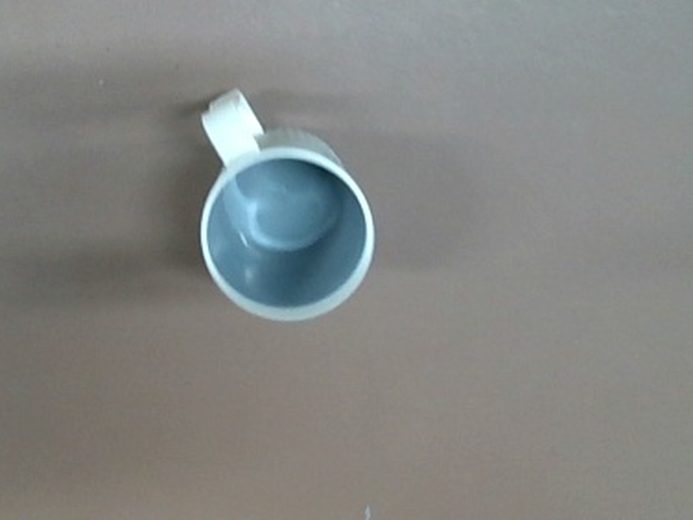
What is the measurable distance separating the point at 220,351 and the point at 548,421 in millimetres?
226

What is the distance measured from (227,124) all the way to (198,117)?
2.87 inches

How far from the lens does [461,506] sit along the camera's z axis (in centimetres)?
51.4

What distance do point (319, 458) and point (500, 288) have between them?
0.550ft

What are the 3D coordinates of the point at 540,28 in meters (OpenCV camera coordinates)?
(0.105, -0.127, 0.411)

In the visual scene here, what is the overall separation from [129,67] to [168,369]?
193 mm

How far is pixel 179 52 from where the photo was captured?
0.397 meters

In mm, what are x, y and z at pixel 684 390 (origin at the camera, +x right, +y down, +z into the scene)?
(222, 87, 497)

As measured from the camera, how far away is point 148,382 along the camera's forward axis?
46.2 centimetres

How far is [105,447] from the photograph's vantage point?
475 millimetres

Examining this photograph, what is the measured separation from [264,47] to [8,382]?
0.275 meters

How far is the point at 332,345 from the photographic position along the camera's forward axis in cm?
46.5

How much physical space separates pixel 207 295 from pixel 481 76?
0.208 metres

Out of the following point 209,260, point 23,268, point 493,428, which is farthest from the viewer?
point 493,428

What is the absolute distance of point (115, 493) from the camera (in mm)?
488

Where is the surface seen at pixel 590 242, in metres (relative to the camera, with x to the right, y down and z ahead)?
(0.147, -0.010, 0.456)

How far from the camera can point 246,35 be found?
0.397 meters

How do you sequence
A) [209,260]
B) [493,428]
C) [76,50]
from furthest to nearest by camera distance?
[493,428], [76,50], [209,260]

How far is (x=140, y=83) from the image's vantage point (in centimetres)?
40.0

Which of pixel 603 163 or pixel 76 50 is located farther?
pixel 603 163

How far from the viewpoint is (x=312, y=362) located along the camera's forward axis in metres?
0.468

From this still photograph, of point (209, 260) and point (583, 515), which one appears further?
point (583, 515)
